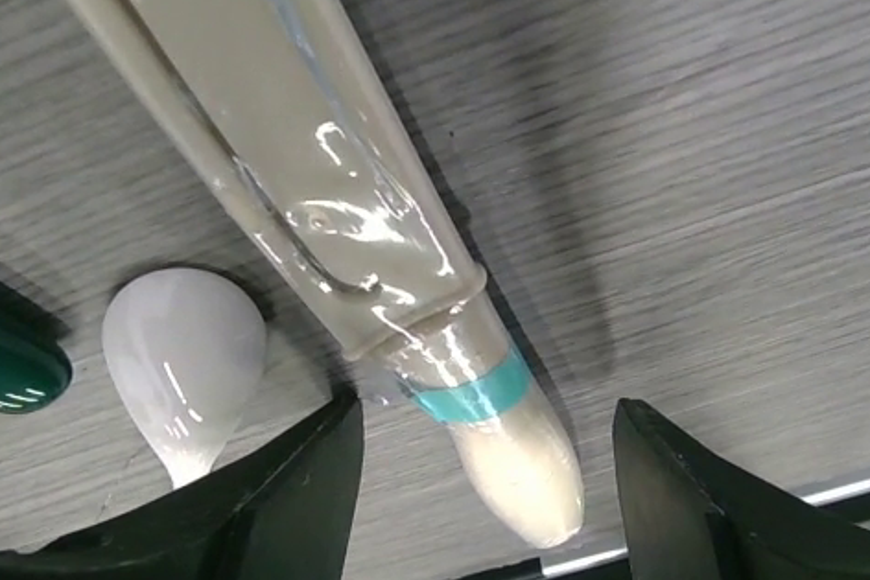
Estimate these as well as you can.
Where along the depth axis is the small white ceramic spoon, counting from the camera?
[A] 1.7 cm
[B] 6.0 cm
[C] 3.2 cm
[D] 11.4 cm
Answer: [D] 11.4 cm
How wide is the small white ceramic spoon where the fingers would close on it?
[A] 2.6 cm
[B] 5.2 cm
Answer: [A] 2.6 cm
